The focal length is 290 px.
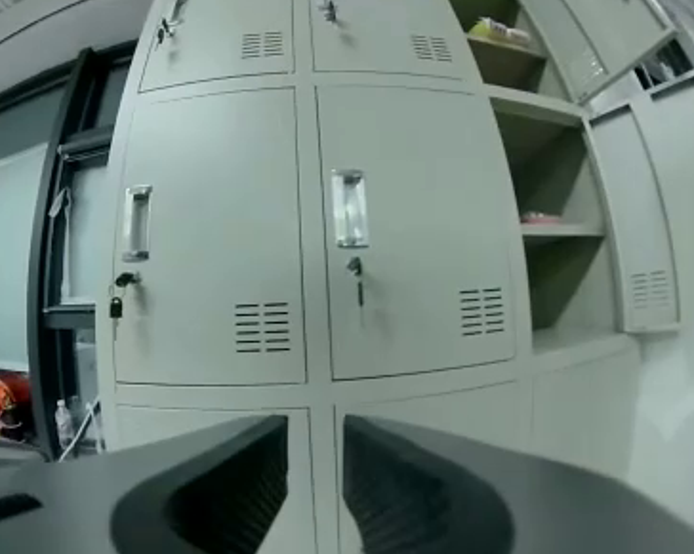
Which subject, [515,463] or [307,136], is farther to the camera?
[307,136]

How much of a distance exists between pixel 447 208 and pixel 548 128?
384 mm

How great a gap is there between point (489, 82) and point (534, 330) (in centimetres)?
65.1

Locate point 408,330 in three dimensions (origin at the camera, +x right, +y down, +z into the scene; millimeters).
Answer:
(79, 68, 362)

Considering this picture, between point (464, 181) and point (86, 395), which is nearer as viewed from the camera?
point (464, 181)

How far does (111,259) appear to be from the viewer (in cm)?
31.6

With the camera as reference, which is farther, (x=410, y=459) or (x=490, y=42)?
(x=490, y=42)

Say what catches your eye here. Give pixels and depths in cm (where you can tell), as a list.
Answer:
- lockers (420,231): 37.9 cm
- open doors (658,212)

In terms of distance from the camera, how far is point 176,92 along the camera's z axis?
354 millimetres

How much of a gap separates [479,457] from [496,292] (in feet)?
1.18

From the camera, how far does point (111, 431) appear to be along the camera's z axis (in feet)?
0.95

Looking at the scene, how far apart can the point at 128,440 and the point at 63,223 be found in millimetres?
1313

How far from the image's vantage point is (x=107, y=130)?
979mm

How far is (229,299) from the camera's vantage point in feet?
1.10

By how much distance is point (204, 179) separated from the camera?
0.35 meters

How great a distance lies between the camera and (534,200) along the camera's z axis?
2.281 feet

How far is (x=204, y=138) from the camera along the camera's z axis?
1.158 ft

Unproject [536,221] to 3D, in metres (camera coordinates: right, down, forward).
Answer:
(0.360, -0.102, 0.495)
